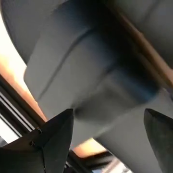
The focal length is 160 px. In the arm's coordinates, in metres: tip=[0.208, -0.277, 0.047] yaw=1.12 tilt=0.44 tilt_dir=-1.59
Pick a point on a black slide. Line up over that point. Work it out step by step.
Black slide: pixel (94, 72)
Where the gripper would land: (104, 115)
Offset right in the picture ≈ -0.009 m
Offset up in the picture ≈ 0.030 m
Picture right, in the arm's axes = (cos(yaw), sin(yaw)) = (cos(1.12), sin(1.12)) = (0.436, 0.900)
Picture up, in the arm's axes = (-sin(yaw), cos(yaw)) = (-0.900, 0.436)
Move = offset right × picture right + offset up × picture up = -0.009 × (0.436, 0.900) + 0.030 × (-0.900, 0.436) = (-0.031, 0.005) m
Goal = tip + move = (0.208, -0.277) + (-0.031, 0.005) = (0.177, -0.272) m
Distance to move = √((-0.031)² + 0.005²) = 0.031 m
Lined up before moving (within 0.02 m)? 0.031 ≥ 0.02, so no
